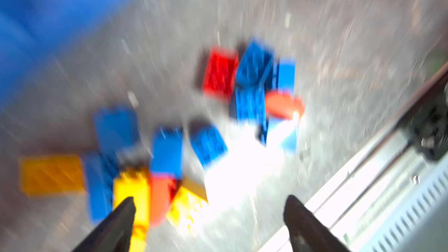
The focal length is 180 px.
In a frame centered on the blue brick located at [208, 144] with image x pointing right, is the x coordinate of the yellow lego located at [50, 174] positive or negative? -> negative
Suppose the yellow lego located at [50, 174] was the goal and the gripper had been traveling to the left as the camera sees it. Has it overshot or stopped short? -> stopped short
